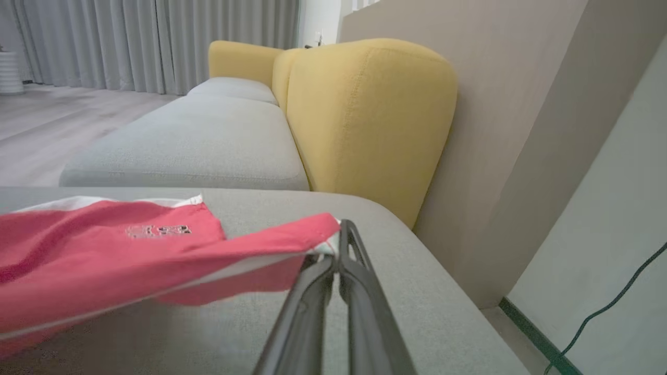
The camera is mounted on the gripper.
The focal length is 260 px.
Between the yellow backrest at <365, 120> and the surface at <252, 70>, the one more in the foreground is the yellow backrest at <365, 120>.
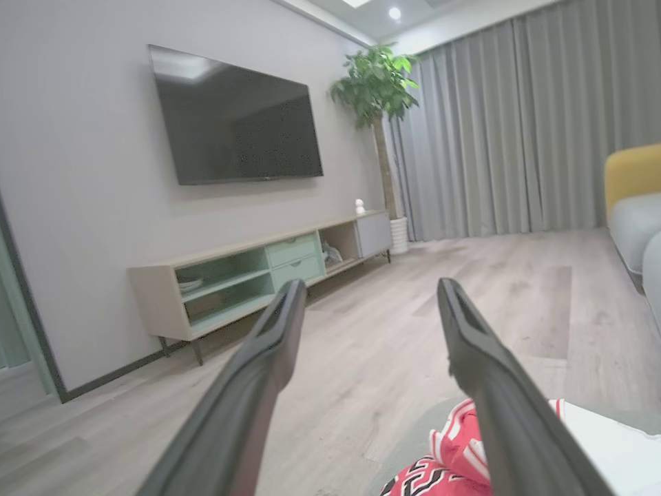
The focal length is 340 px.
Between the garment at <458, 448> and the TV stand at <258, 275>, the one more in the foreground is the garment.
